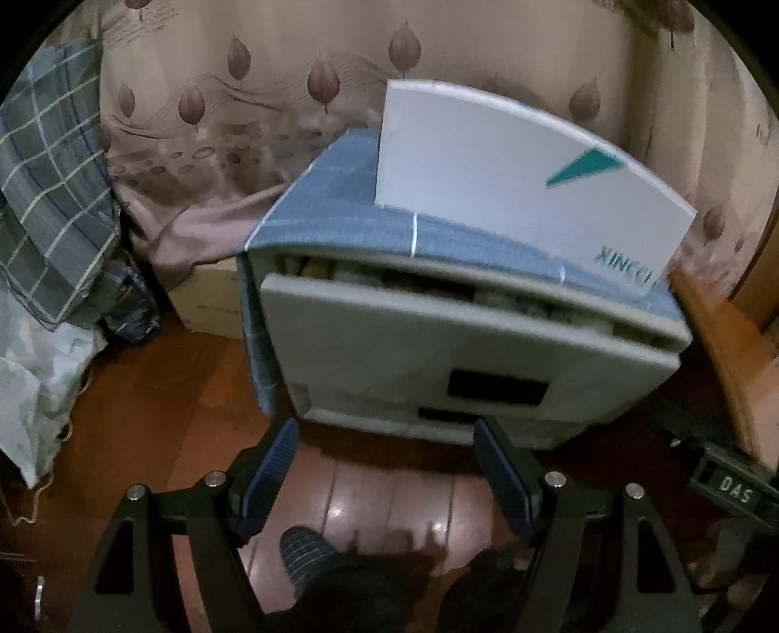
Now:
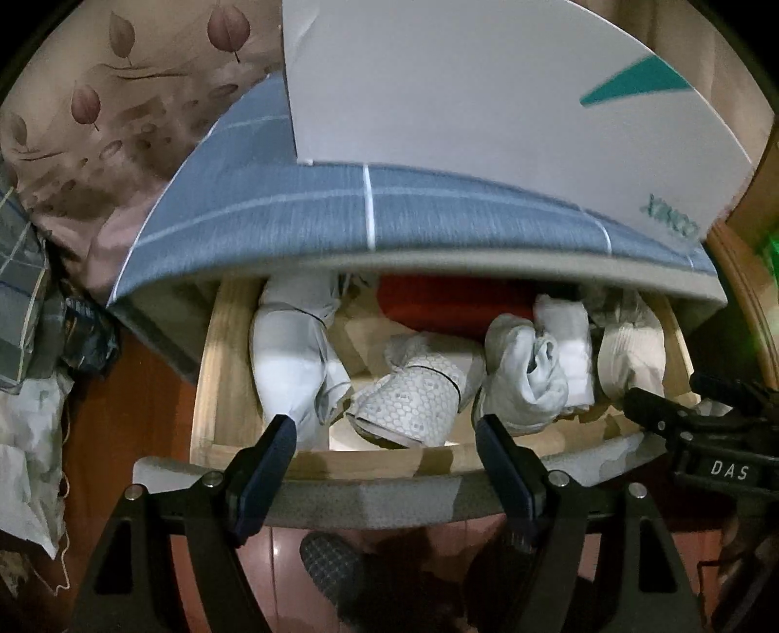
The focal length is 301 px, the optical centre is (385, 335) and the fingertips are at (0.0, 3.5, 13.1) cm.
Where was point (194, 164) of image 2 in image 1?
[303, 185]
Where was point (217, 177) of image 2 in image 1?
[322, 198]
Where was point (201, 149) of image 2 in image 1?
[306, 176]
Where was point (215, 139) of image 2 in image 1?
[316, 172]
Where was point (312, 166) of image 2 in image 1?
[383, 207]
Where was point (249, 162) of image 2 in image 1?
[343, 195]
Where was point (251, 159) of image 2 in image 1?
[344, 194]
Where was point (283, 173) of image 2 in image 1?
[366, 207]
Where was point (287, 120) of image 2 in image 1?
[370, 175]
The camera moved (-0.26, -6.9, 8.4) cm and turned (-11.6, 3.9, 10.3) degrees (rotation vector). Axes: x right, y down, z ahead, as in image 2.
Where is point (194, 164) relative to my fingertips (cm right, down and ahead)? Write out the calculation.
In image 1: (303, 185)
Lens distortion: too large to triangulate
Depth by eye ≈ 14.8 cm
Right of the camera ≈ -13.0 cm
Down from the camera ≈ -11.6 cm
From the fingertips = (right, down, depth) - fingertips = (-13.0, -11.6, 14.8) - (0.0, 3.5, 13.1) = (-13.0, -15.1, 1.7) cm
If I closed now, would that point be between the fingertips? no
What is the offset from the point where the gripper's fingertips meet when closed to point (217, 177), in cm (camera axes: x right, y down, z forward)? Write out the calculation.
In image 1: (322, 198)
Lens distortion: too large to triangulate
Depth by eye ≈ 13.8 cm
Right of the camera ≈ -9.9 cm
Down from the camera ≈ -9.3 cm
From the fingertips = (right, down, depth) - fingertips = (-9.9, -9.3, 13.8) - (0.0, 3.5, 13.1) = (-9.9, -12.8, 0.7) cm
If I closed now, would that point be between the fingertips? no
